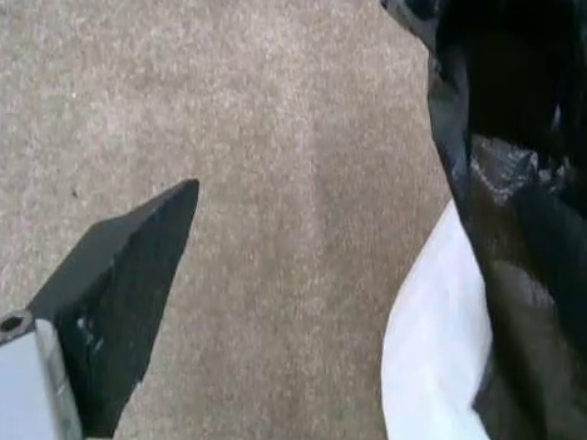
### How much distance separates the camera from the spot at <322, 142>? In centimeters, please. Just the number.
40.8

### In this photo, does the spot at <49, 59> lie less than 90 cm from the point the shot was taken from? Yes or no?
Yes.

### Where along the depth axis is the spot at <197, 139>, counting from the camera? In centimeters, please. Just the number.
38.7

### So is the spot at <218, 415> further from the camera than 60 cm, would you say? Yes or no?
No.

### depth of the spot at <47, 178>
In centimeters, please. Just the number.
35.2

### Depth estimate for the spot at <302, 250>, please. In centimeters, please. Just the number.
36.4

